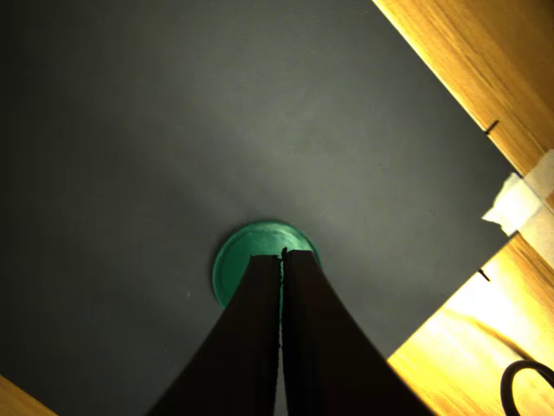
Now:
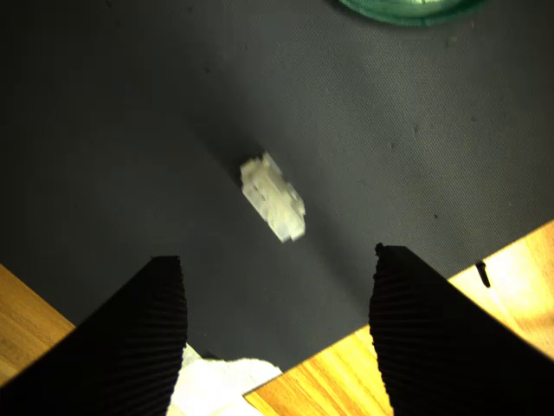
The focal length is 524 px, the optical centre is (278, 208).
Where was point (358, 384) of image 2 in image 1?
out of view
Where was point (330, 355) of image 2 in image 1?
out of view
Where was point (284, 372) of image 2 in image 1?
out of view
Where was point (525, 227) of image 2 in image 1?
out of view
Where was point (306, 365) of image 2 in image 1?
out of view
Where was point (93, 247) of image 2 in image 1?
out of view
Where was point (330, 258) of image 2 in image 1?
out of view
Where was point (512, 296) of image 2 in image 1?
out of view
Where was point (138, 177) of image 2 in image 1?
out of view
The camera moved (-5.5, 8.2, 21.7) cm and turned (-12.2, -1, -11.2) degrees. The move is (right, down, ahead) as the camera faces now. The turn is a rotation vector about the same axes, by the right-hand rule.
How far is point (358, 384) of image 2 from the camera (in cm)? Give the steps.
In image 1: out of view, so can't triangulate
Depth by eye ~ 23.7 cm
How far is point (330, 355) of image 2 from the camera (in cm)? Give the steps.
In image 1: out of view, so can't triangulate
Depth by eye ~ 23.0 cm
